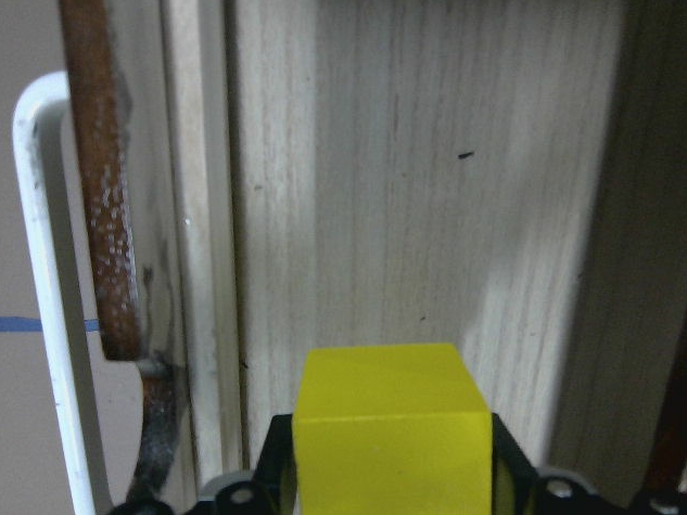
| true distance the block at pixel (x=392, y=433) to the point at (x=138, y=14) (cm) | 11.2 |
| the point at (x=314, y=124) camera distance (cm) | 16.9 |
